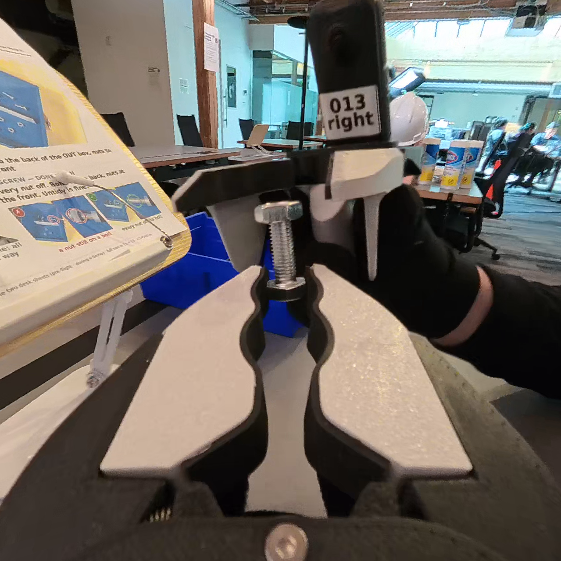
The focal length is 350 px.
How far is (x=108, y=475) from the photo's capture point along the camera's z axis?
60mm

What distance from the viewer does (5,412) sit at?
1.165 ft

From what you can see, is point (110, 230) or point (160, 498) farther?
point (110, 230)

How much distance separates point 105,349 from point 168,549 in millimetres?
347

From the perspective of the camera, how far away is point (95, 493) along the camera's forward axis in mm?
57

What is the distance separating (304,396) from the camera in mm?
389

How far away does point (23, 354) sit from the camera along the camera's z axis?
0.44 metres

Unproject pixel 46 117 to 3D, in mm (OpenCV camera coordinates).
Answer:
(-197, -136, 313)

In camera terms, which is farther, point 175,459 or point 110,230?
point 110,230

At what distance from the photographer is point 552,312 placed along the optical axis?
0.32 metres

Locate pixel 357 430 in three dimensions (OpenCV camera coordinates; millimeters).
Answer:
(15, 30, 67)

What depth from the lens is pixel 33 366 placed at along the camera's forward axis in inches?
16.56

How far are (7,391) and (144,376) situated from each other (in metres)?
0.41

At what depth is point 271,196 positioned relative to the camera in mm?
211

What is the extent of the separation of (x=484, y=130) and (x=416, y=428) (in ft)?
9.05

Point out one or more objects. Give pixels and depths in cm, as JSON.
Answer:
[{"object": "silver hex nut", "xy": [286, 283], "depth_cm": 12.2}, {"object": "tilted wooden board", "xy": [5, 172], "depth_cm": 25.8}, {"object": "black glove", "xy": [415, 259], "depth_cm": 26.6}]

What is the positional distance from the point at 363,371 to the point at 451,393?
19 millimetres
